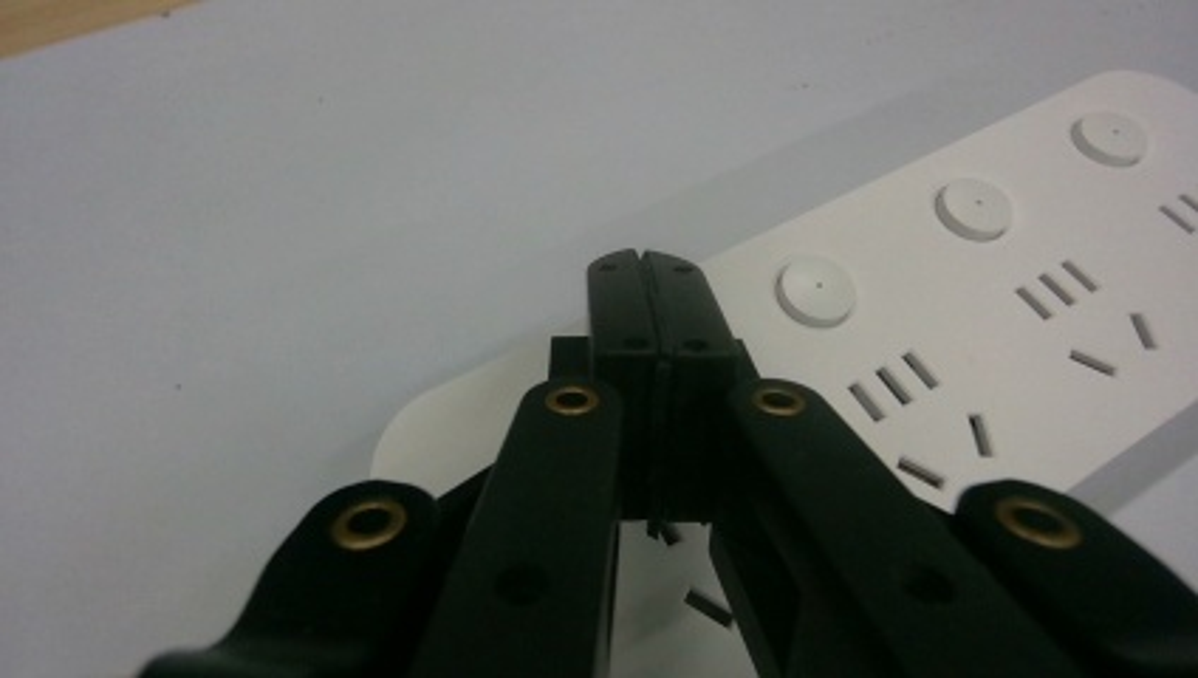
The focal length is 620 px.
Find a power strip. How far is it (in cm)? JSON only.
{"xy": [967, 300], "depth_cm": 12.0}
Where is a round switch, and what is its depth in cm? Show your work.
Pixel: (817, 292)
Opposite edges: (780, 274), (851, 309)
Apparent size = √((851 − 780)² + (309 − 274)²) = 79 px
Actual size ≈ 1.5 cm
Distance = focal length × actual size / apparent size = 620 × 1.5 / 79 = 11.8 cm
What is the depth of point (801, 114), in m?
0.185
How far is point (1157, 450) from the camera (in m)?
0.136
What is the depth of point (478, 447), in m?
0.103
